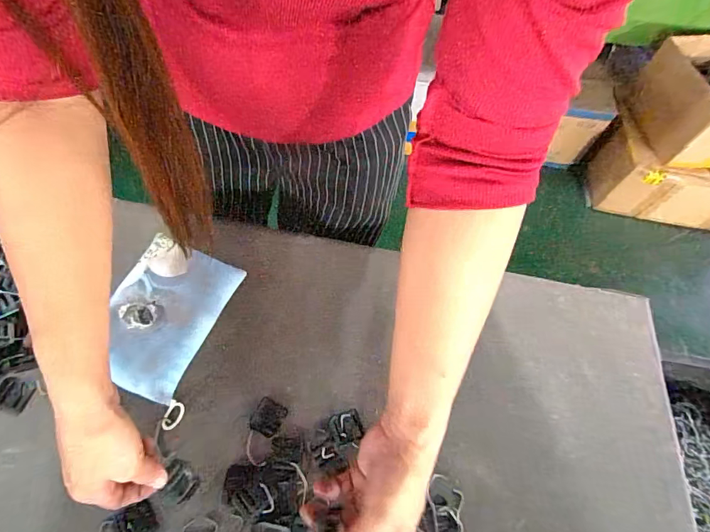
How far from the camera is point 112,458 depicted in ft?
0.933

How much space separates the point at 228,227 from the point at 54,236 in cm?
23.6

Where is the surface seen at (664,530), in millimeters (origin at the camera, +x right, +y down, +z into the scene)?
(285, 246, 425)

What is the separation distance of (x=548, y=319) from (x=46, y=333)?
0.498 meters

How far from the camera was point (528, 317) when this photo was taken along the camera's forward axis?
0.511m

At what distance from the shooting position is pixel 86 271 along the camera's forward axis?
0.284 metres

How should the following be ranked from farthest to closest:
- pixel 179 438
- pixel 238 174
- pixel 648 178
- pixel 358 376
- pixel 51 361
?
pixel 648 178 > pixel 238 174 > pixel 358 376 > pixel 179 438 > pixel 51 361

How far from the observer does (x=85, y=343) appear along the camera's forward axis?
278mm

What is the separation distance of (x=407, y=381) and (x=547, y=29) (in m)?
0.232

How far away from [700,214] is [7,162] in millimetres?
1651

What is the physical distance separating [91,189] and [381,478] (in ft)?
0.961

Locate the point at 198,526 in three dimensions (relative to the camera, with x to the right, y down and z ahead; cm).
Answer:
(-14.1, 23.2, 36.4)

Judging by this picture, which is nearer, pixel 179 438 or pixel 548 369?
pixel 179 438

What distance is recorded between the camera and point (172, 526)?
0.361 meters

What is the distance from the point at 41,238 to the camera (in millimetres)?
265

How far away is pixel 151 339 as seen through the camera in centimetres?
40.7

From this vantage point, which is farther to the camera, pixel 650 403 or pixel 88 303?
pixel 650 403

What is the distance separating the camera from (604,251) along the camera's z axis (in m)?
1.350

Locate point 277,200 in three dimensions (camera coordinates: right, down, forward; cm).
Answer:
(-10.3, -8.5, 54.0)

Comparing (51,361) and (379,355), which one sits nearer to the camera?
(51,361)

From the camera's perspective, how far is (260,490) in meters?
0.382

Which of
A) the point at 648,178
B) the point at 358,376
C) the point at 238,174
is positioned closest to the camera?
the point at 358,376

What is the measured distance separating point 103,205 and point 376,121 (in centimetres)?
28.6
